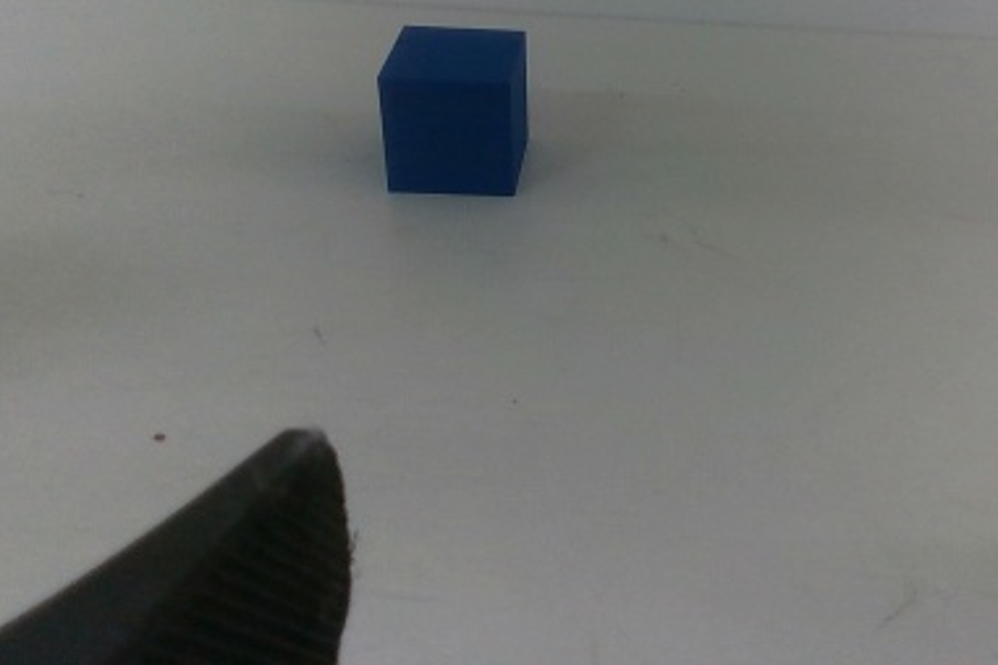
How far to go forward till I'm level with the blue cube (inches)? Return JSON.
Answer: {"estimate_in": 13.1}
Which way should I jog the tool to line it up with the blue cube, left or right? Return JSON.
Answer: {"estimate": "left"}
